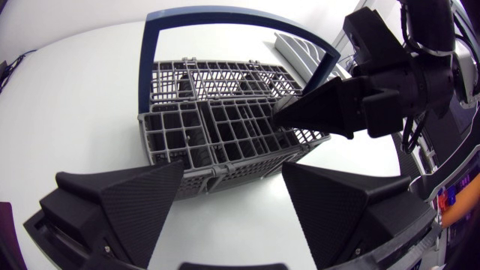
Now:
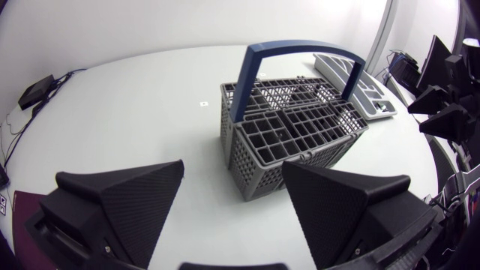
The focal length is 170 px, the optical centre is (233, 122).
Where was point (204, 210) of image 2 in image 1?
hidden
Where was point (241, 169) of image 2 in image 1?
hidden
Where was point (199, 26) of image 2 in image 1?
out of view
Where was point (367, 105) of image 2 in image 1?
hidden
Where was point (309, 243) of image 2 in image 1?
on the gripper
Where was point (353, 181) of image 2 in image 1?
on the gripper
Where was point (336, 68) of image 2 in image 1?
[298, 50]
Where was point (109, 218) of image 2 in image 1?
on the gripper
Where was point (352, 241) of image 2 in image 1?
on the gripper
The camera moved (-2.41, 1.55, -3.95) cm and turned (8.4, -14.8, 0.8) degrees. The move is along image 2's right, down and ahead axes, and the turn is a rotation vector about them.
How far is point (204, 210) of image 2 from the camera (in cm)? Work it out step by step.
Match in image 1: hidden, so can't triangulate
Estimated depth ≈ 22.9 cm
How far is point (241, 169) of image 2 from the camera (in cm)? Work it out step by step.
Match in image 1: hidden, so can't triangulate
Estimated depth ≈ 21.9 cm
